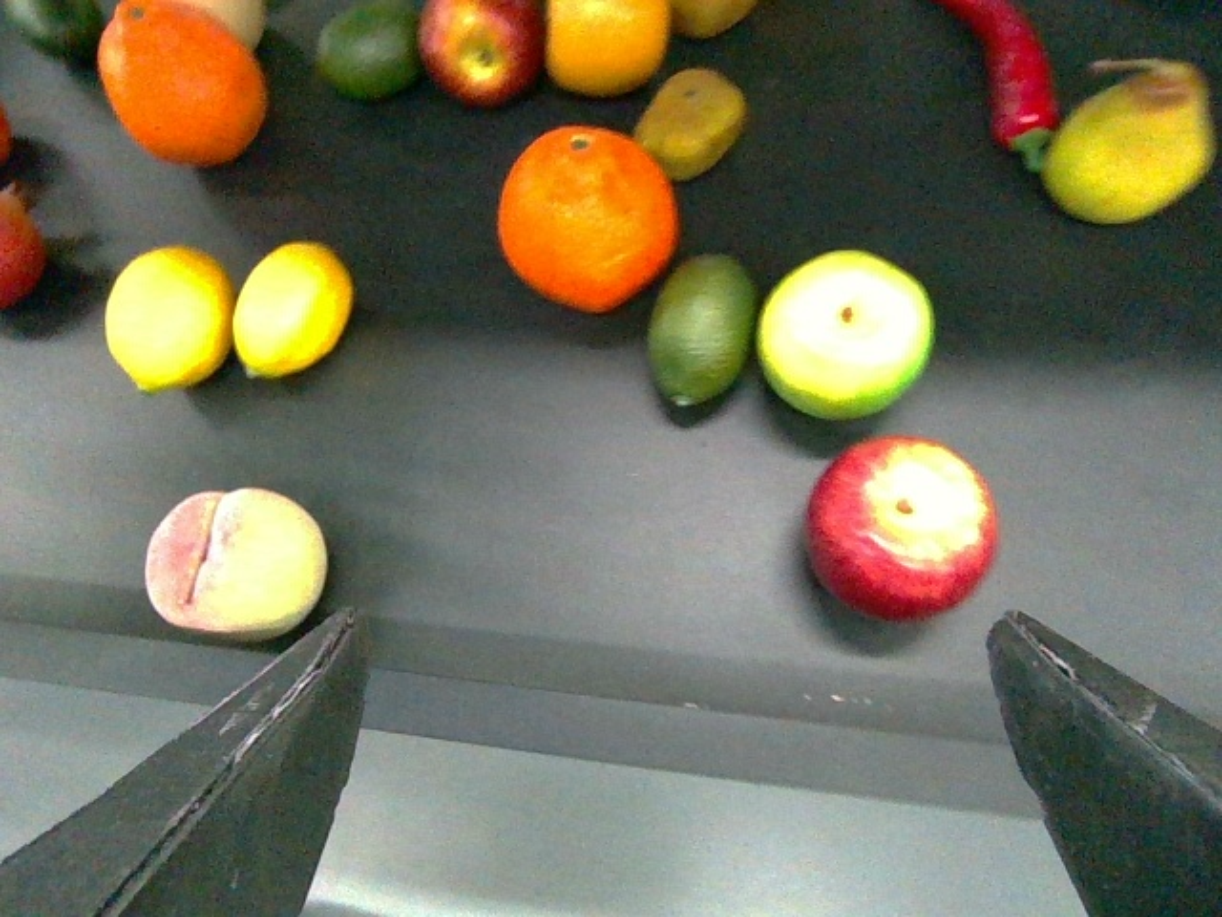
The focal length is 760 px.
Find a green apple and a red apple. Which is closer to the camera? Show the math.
Green apple: pixel (844, 331), depth ~ 36.8 cm
Red apple: pixel (900, 528), depth ~ 32.5 cm
Depths: 32.5 < 36.8
Closer to the camera: red apple
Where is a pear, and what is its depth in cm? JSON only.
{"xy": [1129, 142], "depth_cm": 39.8}
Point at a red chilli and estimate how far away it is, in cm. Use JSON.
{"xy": [1016, 73], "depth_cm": 45.3}
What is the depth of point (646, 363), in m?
0.44
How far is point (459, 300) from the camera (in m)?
0.47
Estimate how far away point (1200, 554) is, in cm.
37.4
